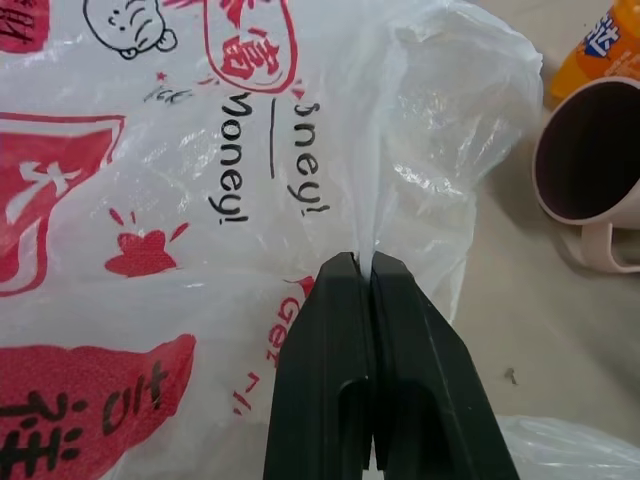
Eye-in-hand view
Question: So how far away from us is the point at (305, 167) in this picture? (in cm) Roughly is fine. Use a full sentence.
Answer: Looking through the camera, the point at (305, 167) is about 13 cm away.

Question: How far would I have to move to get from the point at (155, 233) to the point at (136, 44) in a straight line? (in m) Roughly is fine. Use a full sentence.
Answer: The actual distance between the point at (155, 233) and the point at (136, 44) is close to 0.08 m.

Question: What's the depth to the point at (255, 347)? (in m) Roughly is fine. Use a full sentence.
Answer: From where the picture was taken, the point at (255, 347) is about 0.11 m away.

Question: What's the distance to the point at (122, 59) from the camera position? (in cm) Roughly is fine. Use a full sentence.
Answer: Relative to the camera, the point at (122, 59) sits at a depth of 15 cm.

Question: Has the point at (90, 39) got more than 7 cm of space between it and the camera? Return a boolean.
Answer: true

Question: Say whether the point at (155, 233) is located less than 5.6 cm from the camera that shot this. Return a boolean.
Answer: false

